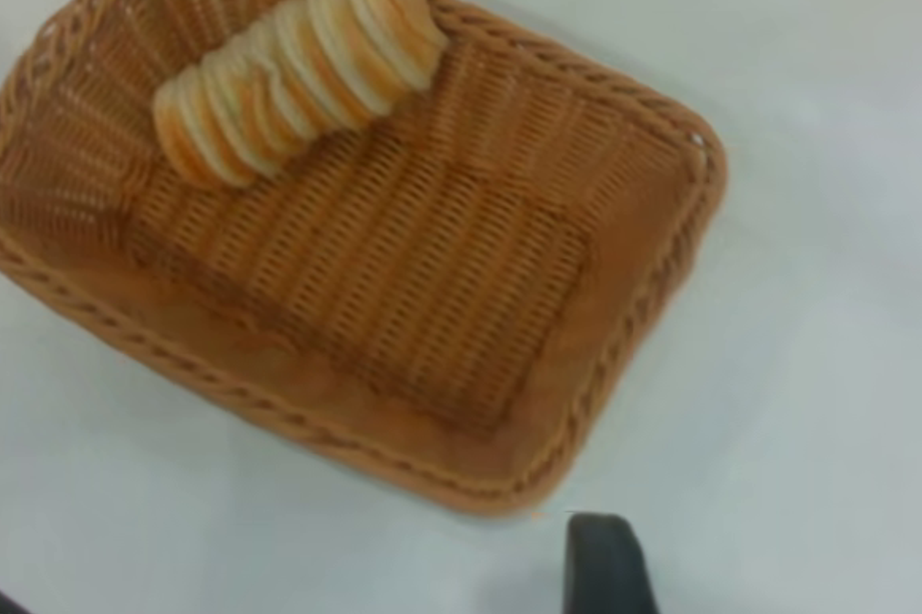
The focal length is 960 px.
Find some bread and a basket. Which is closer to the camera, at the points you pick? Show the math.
Bread: at (326, 64), depth: about 42.5 cm
Basket: at (424, 303), depth: about 47.8 cm
Compare the depths: 42.5 < 47.8
Closer to the camera: bread
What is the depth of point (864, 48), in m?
0.514
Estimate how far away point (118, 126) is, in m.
0.472
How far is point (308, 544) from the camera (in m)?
0.462
